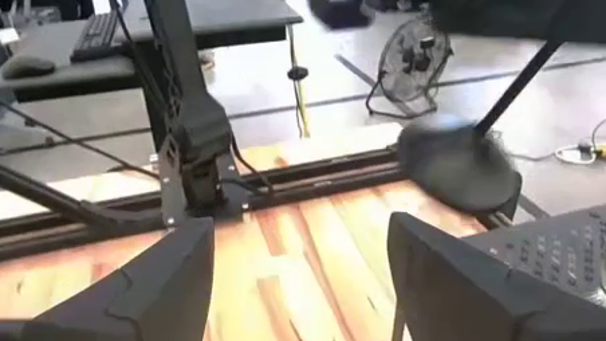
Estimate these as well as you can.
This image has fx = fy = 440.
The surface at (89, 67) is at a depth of 100.0 cm.
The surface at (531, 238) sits 39.8 cm from the camera.
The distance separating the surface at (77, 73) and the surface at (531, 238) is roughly 97.8 cm.
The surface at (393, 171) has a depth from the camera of 70.5 cm.
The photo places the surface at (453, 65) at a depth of 340.6 cm.
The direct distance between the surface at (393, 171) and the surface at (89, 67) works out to 76.3 cm.
